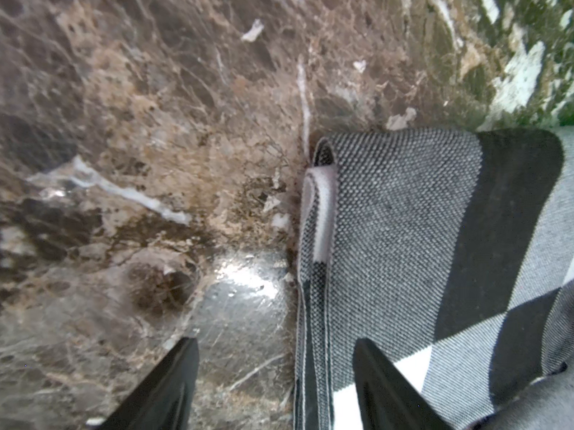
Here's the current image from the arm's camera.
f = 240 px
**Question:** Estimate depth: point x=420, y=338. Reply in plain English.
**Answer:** 0.145 m or so.

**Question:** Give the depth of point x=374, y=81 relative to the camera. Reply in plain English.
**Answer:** Approximately 0.111 m.

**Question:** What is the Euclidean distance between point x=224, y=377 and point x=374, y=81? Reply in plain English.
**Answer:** Around 0.156 m.

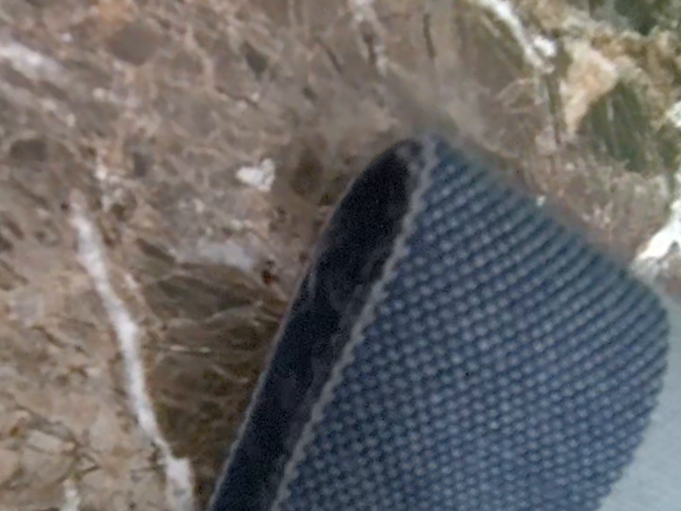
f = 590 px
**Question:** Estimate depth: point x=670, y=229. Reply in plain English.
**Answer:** 0.140 m or so.

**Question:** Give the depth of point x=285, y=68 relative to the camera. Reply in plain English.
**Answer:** Approximately 0.095 m.

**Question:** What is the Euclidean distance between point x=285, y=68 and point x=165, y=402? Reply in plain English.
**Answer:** Around 0.052 m.

